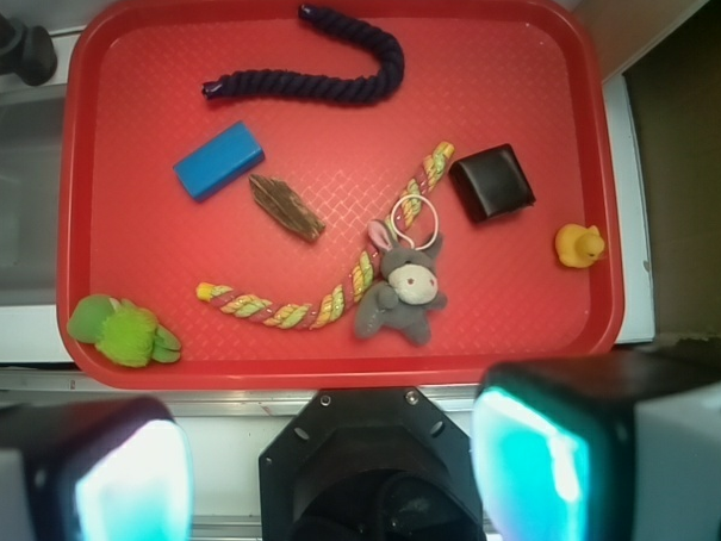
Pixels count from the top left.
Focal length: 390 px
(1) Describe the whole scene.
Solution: A tray seen from above holds an assortment of small toys, ropes and blocks spread out with space between most of them. A plush animal rests against one of the ropes near the middle. Parts of a dark gripper with glowing bluish-green areas show along the bottom of the view.
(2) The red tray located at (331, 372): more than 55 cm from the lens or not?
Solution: no
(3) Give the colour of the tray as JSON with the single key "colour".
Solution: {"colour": "red"}
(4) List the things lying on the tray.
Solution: The tray holds a dark rope, a multicoloured twisted rope, a blue block, a piece of brown wood, a black block-like object, a grey donkey plush, a yellow rubber duck and a green fuzzy toy.
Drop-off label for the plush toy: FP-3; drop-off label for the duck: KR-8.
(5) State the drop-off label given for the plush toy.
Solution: The drop-off label for the plush toy is FP-3.
